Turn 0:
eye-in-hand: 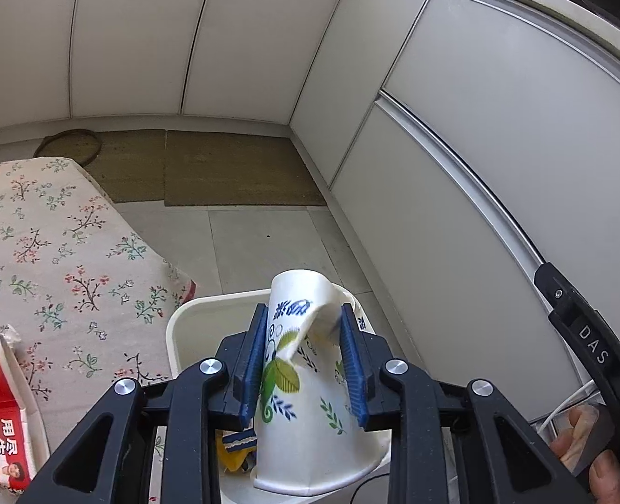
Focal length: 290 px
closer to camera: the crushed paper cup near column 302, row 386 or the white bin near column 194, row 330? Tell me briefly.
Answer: That's the crushed paper cup.
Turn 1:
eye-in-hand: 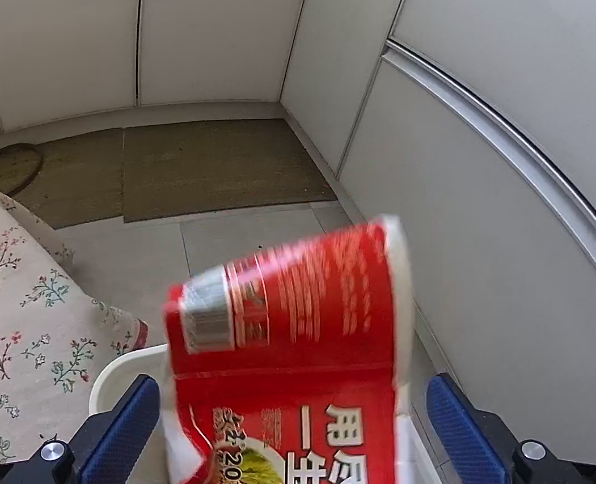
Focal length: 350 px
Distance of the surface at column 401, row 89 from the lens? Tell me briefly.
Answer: Close to 51.4 centimeters.
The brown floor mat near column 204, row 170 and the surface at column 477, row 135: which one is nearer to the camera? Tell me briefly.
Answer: The surface at column 477, row 135 is nearer.
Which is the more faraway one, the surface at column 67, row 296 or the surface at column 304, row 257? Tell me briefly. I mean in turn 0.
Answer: The surface at column 304, row 257 sits farther back.
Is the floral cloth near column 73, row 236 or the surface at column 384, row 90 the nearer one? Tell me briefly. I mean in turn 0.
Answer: The closer one is the floral cloth near column 73, row 236.
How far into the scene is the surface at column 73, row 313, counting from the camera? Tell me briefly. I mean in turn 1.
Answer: 23.9 centimeters, roughly.
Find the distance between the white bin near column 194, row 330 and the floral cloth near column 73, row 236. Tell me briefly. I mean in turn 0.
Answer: That's roughly 18.9 centimeters.
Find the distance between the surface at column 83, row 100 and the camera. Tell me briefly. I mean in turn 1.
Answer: 73.0 centimeters, roughly.
